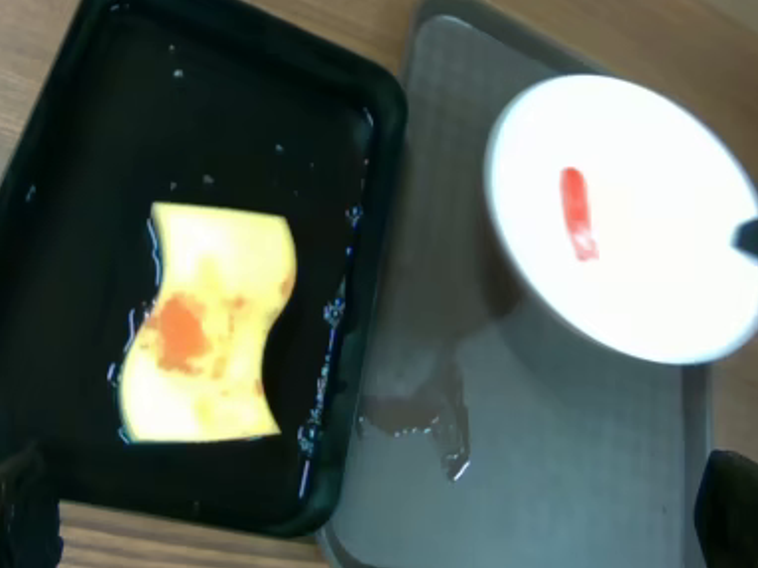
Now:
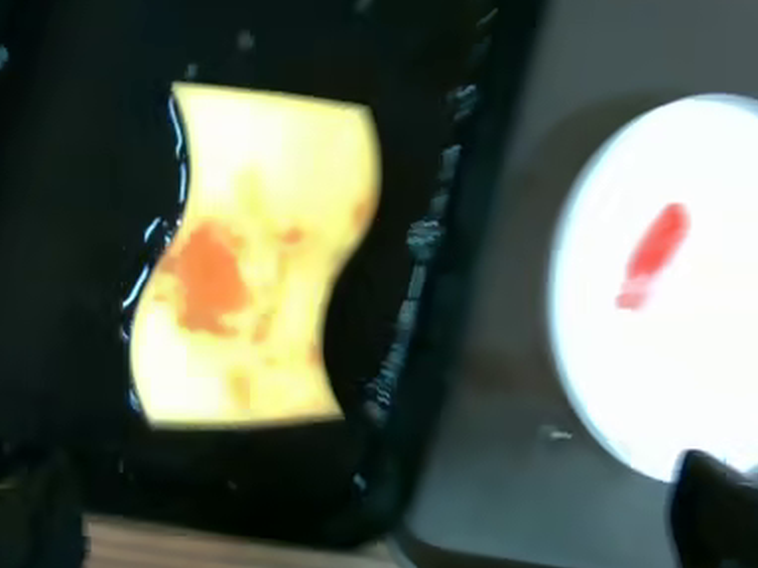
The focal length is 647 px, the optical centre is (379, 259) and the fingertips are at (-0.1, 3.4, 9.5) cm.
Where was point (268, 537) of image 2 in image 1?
[229, 527]
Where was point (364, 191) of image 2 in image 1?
[286, 272]
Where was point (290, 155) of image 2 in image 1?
[234, 248]
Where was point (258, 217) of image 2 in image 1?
[214, 290]
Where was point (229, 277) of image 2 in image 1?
[194, 331]
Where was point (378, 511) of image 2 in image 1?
[315, 509]
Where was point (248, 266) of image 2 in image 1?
[208, 324]
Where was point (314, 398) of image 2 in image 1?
[259, 420]
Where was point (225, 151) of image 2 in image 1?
[189, 246]
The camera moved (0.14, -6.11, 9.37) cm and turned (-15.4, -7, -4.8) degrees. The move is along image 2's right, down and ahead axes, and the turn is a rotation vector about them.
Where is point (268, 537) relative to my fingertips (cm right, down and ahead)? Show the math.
Same point in image 1: (229, 527)
Lens distortion: small
Corrected for the turn = (229, 527) rotated by (15.4, 7, 4.8) degrees = (305, 327)
Parallax in y = 327 − 537 = -210 px
Pixels from centre = 327 − 259 = 68 px
Depth = (focal length × move down − pixels from centre × move ahead) / parallax = (647 × (-6.11) − 68 × 9.37) / (-210) = (-3953.17 − 637.16) / (-210) = -4590.33 / (-210) = 21.9 cm
Right of the camera = (x − centre x) × depth / focal length = (268 − 379) × 21.9 / 647 = -3.8 cm
Down from the camera = (y − centre y) × depth / focal length = (537 − 259) × 21.9 / 647 = 9.4 cm
Offset = (right, down, depth) − fingertips = (-3.8, 9.4, 21.9) − (-0.1, 3.4, 9.5) = (-3.7, 6.0, 12.4) cm
Between the fingers? no
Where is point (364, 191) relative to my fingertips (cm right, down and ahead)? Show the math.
Same point in image 1: (286, 272)
Lens distortion: small
Corrected for the turn = (286, 272) rotated by (15.4, 7, 4.8) degrees = (371, 91)
Parallax in y = 91 − 191 = -100 px
Pixels from centre = 91 − 259 = -168 px
Depth = (focal length × move down − pixels from centre × move ahead) / parallax = (647 × (-6.11) − (-168) × 9.37) / (-100) = (-3953.17 − (-1574.16)) / (-100) = -2379.01 / (-100) = 23.8 cm
Right of the camera = (x − centre x) × depth / focal length = (364 − 379) × 23.8 / 647 = -0.6 cm
Down from the camera = (y − centre y) × depth / focal length = (191 − 259) × 23.8 / 647 = -2.5 cm
Offset = (right, down, depth) − fingertips = (-0.6, -2.5, 23.8) − (-0.1, 3.4, 9.5) = (-0.5, -5.9, 14.3) cm
Between the fingers? no
